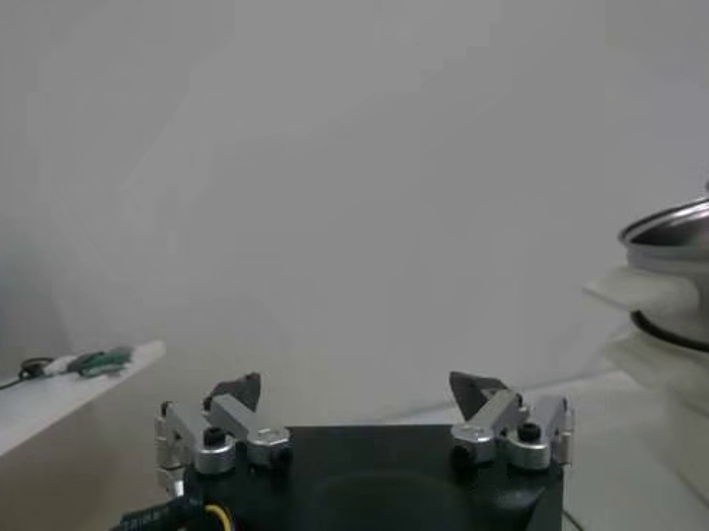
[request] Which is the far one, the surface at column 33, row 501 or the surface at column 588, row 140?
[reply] surface at column 33, row 501
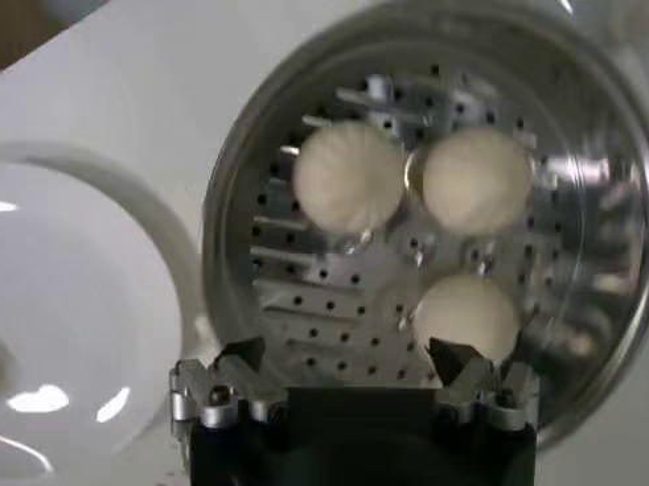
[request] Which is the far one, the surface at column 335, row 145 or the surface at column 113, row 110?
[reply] surface at column 113, row 110
